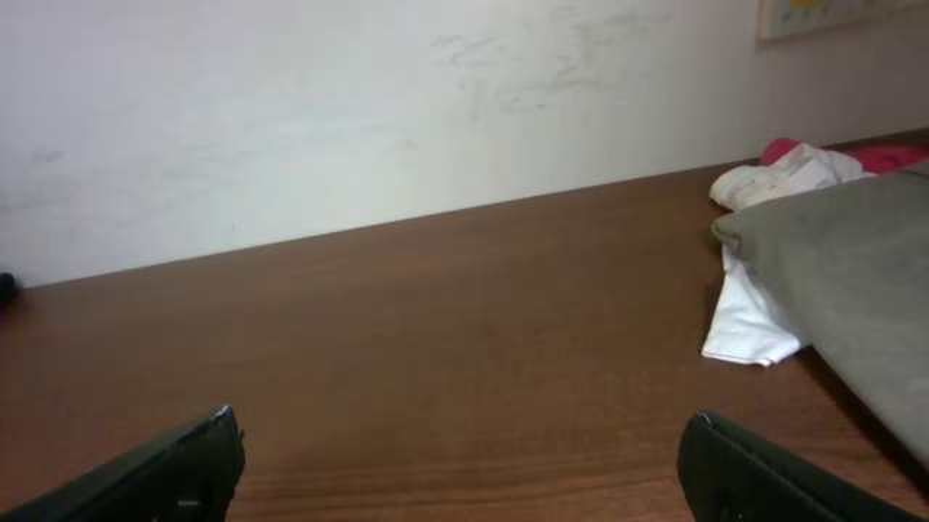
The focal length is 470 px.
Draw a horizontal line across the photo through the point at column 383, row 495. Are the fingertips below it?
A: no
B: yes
A: no
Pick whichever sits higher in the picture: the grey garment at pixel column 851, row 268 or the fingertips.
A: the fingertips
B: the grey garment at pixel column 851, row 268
B: the grey garment at pixel column 851, row 268
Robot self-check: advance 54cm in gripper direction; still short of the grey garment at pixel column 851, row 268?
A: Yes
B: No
B: No
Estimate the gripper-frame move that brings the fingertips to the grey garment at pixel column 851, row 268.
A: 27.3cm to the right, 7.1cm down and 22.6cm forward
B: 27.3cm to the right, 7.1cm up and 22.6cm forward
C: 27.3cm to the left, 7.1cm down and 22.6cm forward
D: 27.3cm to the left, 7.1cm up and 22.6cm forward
A: 27.3cm to the right, 7.1cm down and 22.6cm forward
